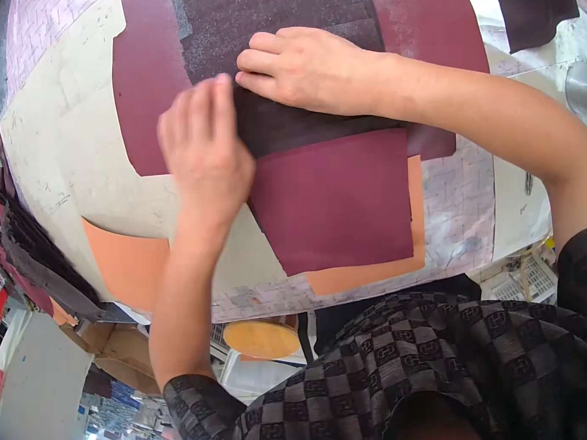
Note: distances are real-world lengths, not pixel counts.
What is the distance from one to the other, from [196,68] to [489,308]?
16.14 inches

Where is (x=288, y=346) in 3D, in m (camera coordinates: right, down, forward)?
(-0.027, 0.480, 0.910)

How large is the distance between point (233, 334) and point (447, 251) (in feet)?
2.534

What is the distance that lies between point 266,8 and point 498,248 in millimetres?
586

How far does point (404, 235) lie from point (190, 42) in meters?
0.398

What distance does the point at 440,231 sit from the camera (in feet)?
1.301

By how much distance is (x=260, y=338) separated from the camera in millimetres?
842

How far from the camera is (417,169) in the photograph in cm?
33.3

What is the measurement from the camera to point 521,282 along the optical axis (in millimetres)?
1379

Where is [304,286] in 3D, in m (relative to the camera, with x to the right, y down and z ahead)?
(0.018, 0.125, 0.479)

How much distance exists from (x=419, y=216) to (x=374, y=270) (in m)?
0.194

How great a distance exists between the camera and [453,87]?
17.2 centimetres

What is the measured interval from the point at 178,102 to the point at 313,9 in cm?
17.4

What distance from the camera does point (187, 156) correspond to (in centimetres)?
24.4

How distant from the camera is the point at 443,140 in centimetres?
30.1

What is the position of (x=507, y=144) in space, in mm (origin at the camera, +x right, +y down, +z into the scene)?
(183, -63, 162)

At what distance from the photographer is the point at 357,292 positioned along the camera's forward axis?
490 mm

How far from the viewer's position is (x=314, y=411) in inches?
7.85
